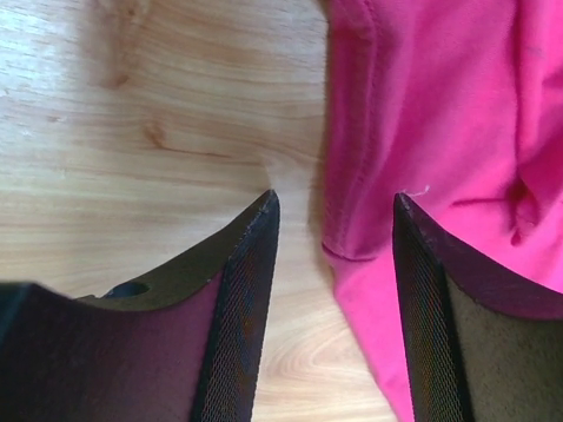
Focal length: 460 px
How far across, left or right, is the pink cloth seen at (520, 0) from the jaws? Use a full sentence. Centering the tool tip on the pink cloth seen at (520, 0) calls for a sideways translation of 2.4 in right.
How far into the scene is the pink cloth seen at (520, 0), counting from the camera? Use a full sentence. The distance from the camera to the pink cloth seen at (520, 0) is 5.9 in.
